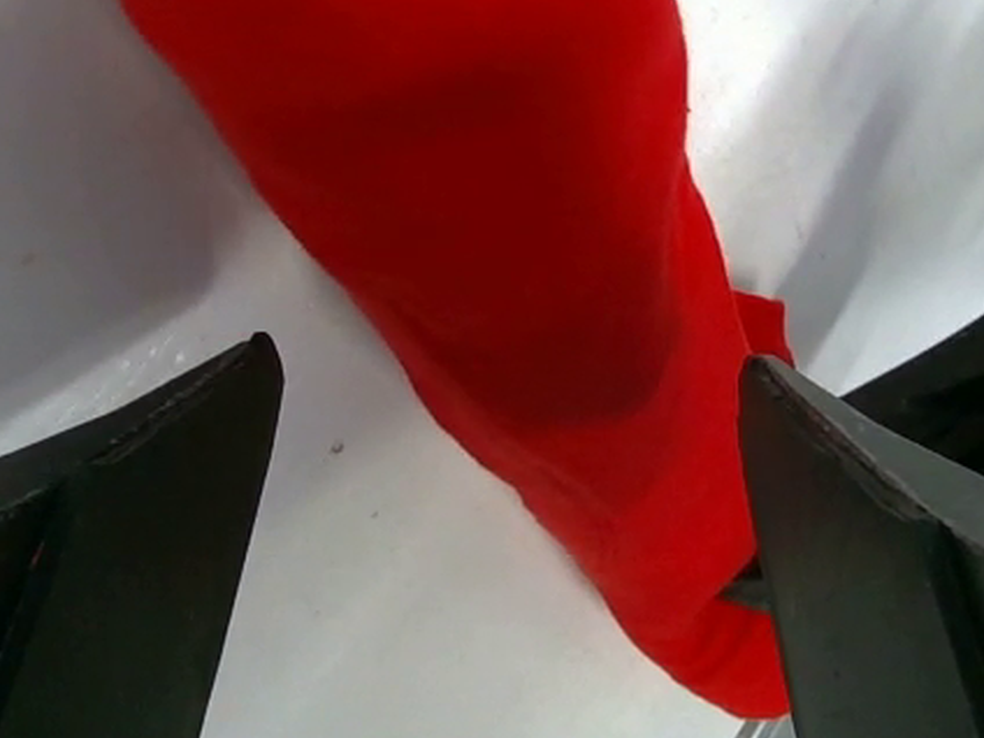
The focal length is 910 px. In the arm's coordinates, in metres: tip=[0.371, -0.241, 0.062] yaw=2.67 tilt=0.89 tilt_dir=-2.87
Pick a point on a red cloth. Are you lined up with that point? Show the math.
Red cloth: at (458, 107)
Where the gripper would land if lowered vertically: (497, 365)
Gap right in the image ≈ -0.016 m
Gap up in the image ≈ 0.046 m
Image right, in the arm's axes = (cos(yaw), sin(yaw)) = (cos(2.67), sin(2.67)) = (-0.891, 0.454)
Image up, in the arm's axes = (-sin(yaw), cos(yaw)) = (-0.454, -0.891)
Move = gap right · image right + gap up · image up = -0.016 · (-0.891, 0.454) + 0.046 · (-0.454, -0.891) = (-0.007, -0.048) m
Goal = tip + move = (0.371, -0.241) + (-0.007, -0.048) = (0.364, -0.289) m
Distance to move = √((-0.007)² + (-0.048)²) = 0.049 m
Lined up (within 0.02 m)? 0.049 ≥ 0.02, so no
